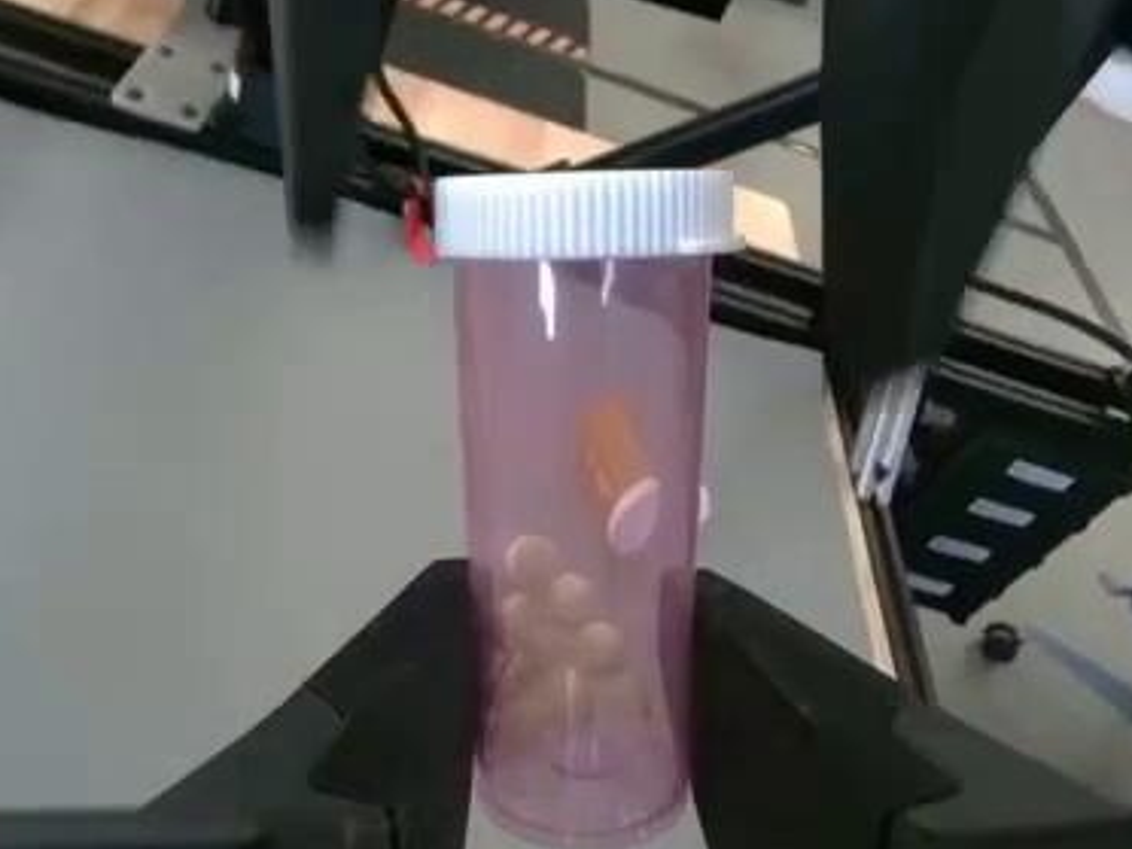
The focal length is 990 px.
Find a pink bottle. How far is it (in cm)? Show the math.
Position in the image: (585, 531)
Edge pixels: (582, 171), (582, 847)
Apparent span = 847 − 171 = 676 px
True span ≈ 6.3 cm
Depth = focal length × true span ÷ apparent span = 990 × 6.3 ÷ 676 = 9.2 cm
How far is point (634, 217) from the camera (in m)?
0.080
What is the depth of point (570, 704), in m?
0.092
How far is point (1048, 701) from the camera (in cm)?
167.2
